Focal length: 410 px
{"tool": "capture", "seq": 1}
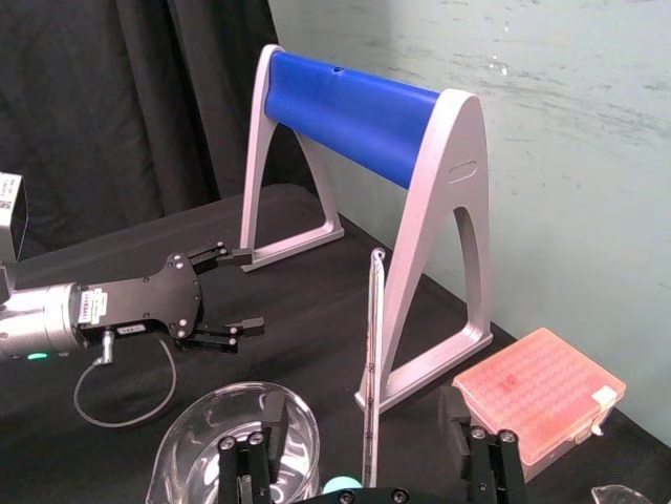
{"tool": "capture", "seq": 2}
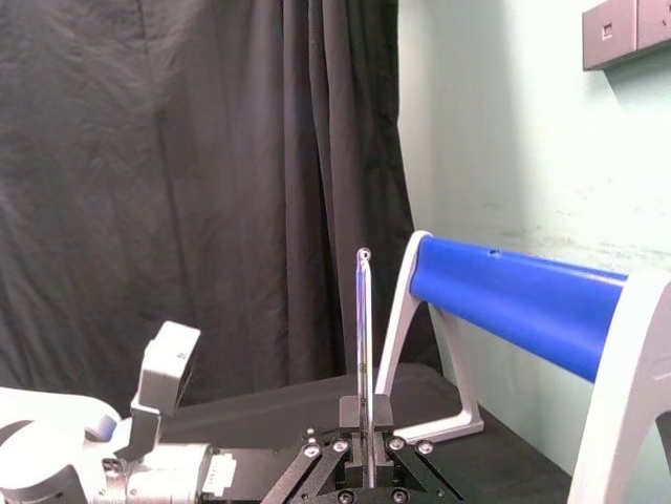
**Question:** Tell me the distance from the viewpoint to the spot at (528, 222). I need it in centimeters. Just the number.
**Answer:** 85.0

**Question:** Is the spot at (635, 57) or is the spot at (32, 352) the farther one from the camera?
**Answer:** spot at (32, 352)

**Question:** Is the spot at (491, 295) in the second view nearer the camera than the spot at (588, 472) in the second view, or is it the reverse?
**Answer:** spot at (588, 472) in the second view

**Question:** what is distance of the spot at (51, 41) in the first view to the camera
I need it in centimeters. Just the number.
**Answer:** 91.1

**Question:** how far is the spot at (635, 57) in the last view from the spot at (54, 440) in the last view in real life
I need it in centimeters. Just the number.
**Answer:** 80.0

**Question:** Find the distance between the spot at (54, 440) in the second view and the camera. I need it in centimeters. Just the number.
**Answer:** 31.1

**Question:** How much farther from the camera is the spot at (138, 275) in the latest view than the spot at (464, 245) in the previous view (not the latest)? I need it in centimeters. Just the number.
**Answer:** 83.5

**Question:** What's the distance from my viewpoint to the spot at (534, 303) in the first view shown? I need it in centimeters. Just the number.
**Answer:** 75.7

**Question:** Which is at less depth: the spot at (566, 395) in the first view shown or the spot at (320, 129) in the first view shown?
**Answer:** spot at (566, 395) in the first view shown

